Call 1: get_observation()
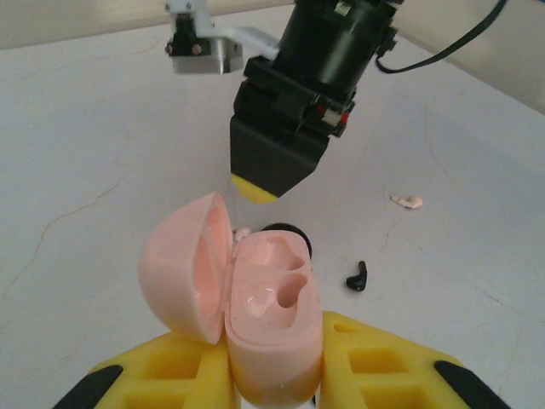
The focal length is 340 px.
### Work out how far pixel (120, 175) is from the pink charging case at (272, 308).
They're about 29.0 centimetres apart.

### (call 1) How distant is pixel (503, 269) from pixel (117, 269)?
That's roughly 35.5 centimetres.

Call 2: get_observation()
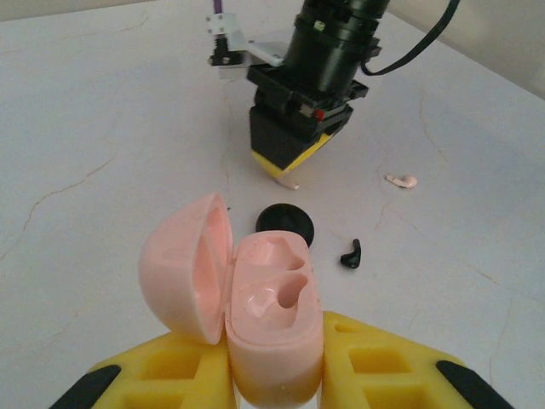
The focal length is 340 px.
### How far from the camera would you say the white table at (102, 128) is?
Its depth is about 33.0 centimetres.

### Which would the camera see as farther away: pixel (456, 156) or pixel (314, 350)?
Looks like pixel (456, 156).

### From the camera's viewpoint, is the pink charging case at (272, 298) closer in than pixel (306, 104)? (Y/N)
Y

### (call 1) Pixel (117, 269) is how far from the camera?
Its depth is about 25.8 centimetres.

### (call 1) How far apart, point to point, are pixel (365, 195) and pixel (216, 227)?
29.8 centimetres

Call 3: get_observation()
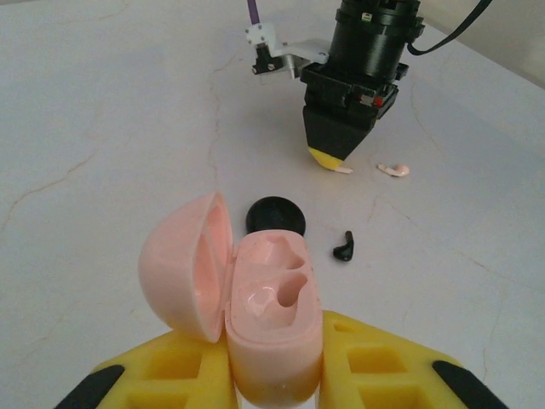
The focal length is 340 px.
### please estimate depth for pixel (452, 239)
Approximately 31.6 centimetres.

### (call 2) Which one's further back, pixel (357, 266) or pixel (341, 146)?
It would be pixel (341, 146).

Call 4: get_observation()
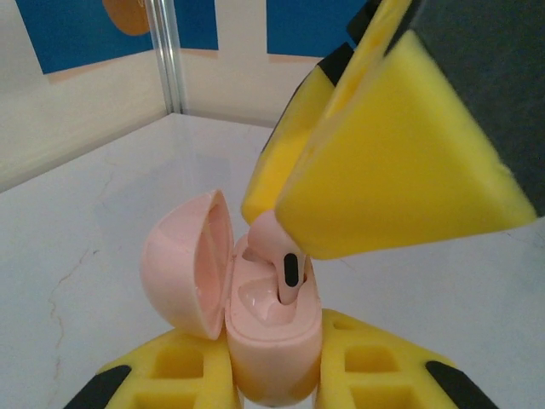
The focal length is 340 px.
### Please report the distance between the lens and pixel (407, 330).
Estimated at 27.3 centimetres.

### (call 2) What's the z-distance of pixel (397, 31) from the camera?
Pixel (397, 31) sits about 62.6 centimetres away.

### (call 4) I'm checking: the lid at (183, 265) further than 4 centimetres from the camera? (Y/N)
Y

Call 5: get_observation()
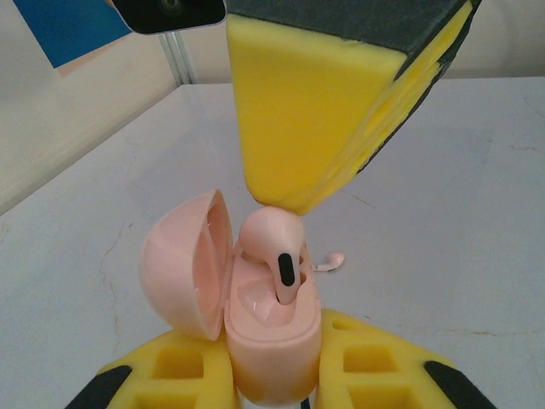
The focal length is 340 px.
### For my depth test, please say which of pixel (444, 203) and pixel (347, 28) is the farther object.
That would be pixel (444, 203).

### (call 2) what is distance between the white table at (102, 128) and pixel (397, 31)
That's roughly 55.9 centimetres.

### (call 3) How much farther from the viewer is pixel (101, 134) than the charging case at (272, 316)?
23.8 centimetres farther.

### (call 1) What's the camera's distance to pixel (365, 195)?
It's 36.0 centimetres away.

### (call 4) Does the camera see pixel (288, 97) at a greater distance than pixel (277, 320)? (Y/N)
Y

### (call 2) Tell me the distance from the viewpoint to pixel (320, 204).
Roughly 32.1 centimetres from the viewpoint.

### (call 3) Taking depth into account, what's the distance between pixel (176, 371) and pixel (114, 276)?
My estimate is 18.8 centimetres.

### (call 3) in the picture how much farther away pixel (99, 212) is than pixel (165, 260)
About 19.7 centimetres further away.

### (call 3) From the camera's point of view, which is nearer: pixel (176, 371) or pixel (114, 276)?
Pixel (176, 371) is nearer the lens.

